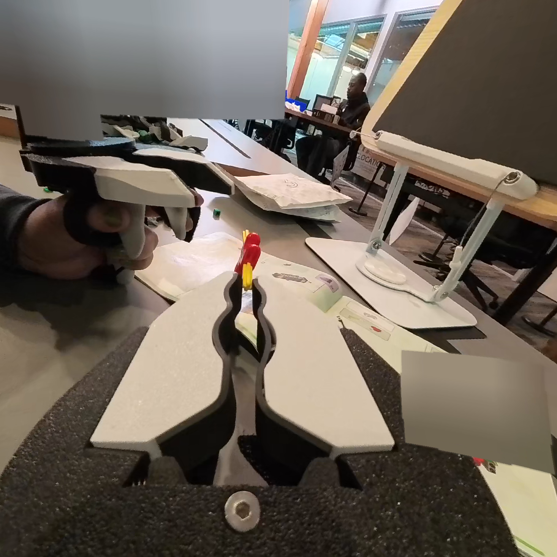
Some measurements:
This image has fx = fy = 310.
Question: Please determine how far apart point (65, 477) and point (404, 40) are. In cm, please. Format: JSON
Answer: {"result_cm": 641.6}

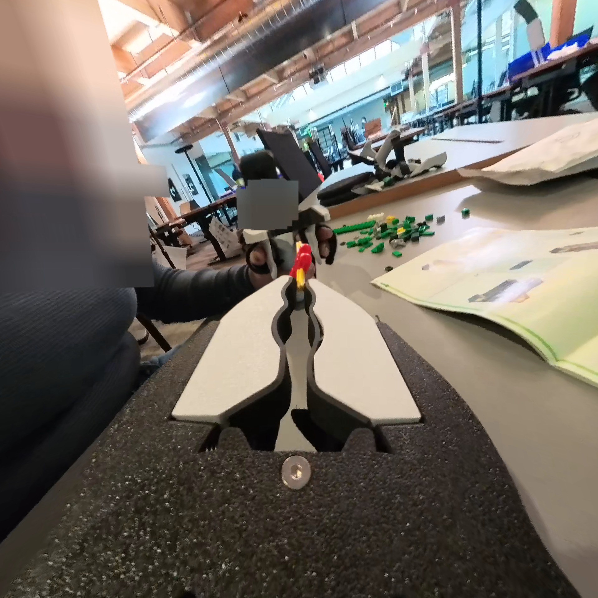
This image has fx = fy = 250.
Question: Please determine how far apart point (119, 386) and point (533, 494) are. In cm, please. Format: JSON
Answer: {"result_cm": 36.3}

